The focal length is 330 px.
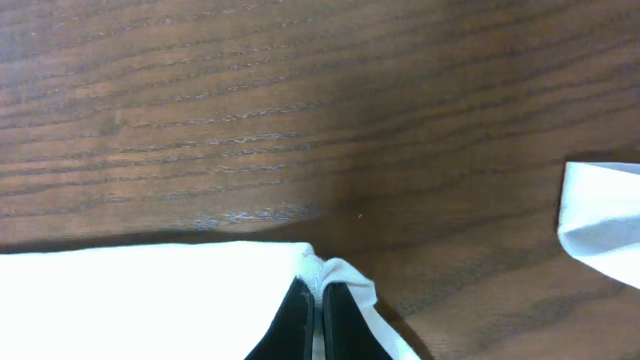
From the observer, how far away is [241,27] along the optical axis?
12.9 cm

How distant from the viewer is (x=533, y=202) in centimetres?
11.4

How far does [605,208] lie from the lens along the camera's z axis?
0.10 meters

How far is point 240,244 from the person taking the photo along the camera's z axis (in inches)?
4.94

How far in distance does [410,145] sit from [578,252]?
0.210 feet

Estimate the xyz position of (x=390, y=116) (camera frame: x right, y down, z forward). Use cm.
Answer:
(2.7, -2.3, 12.1)

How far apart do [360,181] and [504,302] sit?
6.6cm

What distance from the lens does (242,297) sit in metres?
0.12

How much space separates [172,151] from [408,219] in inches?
3.79

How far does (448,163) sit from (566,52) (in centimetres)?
5.7

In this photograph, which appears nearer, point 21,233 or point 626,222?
point 626,222

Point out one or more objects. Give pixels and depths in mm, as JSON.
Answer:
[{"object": "hem", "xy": [180, 299], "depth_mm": 127}, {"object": "white cloth scrap", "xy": [600, 216], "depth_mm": 104}]

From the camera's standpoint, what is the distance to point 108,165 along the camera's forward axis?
0.441ft

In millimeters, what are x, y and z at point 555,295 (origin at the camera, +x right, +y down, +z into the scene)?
(83, 41, 112)

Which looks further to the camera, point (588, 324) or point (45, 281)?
point (45, 281)

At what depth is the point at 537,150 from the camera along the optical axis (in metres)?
0.11

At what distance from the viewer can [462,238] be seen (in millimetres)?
116
